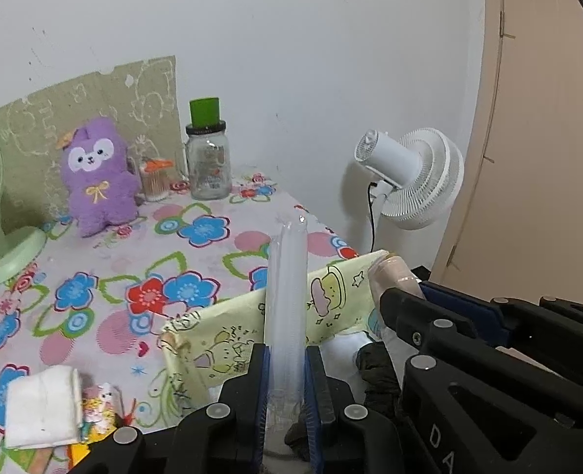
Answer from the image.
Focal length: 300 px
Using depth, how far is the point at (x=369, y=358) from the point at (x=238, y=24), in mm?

659

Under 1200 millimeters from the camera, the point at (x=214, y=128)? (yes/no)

Yes.

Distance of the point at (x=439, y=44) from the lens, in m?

0.774

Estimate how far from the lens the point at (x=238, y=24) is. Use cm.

52.7

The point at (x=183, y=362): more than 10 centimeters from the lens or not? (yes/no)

Yes.

